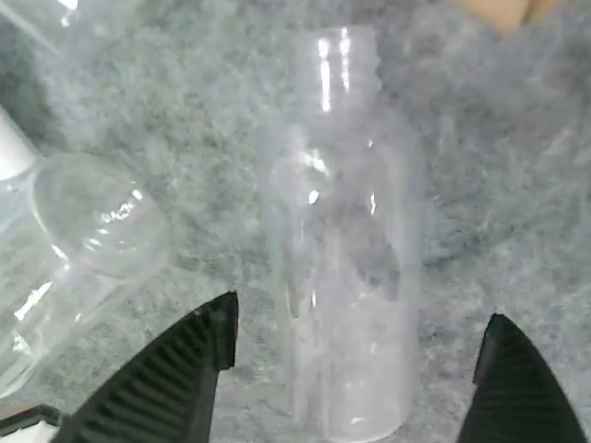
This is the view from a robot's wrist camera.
**Question:** Estimate the camera's range to the spot at pixel (258, 145). In millimeters, please. No need to be exact. Number only.
**Answer:** 146

**Question:** Estimate the camera's range to the spot at pixel (384, 370). In millimeters, please. No need to be exact. Number only.
**Answer:** 180

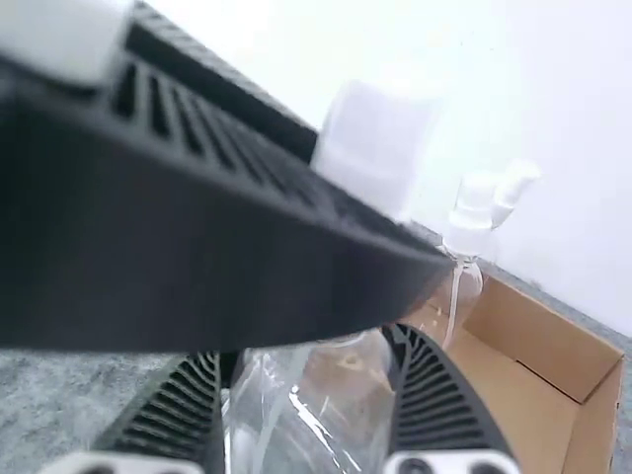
**Question:** Estimate the camera's range to the spot at pixel (579, 333). In millimeters, please. No need to be exact. Number only.
**Answer:** 308

**Question:** Estimate the camera's range to the spot at pixel (546, 296). In millimeters, please. No need to be exact. Number only.
**Answer:** 457

